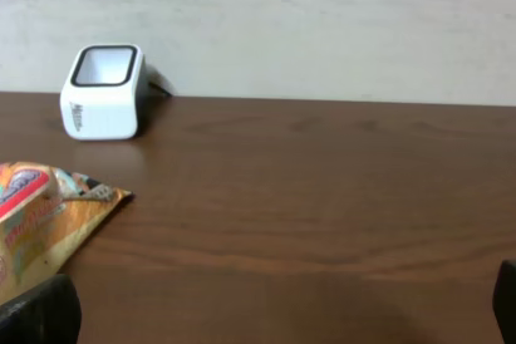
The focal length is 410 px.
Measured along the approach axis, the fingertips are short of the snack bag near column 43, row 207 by 19.1 cm.
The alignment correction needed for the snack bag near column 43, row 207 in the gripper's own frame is 17.9 cm left and 9.1 cm down.
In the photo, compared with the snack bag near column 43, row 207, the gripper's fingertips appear lower.
